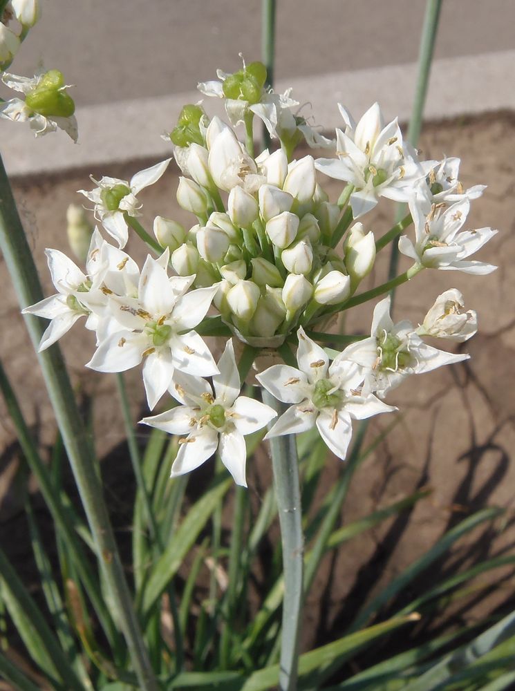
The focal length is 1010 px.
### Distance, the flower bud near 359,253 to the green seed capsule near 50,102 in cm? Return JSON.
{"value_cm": 3.6}

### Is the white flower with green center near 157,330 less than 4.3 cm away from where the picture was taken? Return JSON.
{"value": false}

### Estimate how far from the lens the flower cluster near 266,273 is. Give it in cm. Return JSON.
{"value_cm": 10.4}

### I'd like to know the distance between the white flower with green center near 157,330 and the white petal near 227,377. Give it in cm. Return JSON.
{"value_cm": 0.9}

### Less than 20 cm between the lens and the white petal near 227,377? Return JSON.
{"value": true}

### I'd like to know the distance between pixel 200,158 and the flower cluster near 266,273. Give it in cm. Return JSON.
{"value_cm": 1.5}

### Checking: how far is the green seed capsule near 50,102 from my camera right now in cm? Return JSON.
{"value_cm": 10.6}

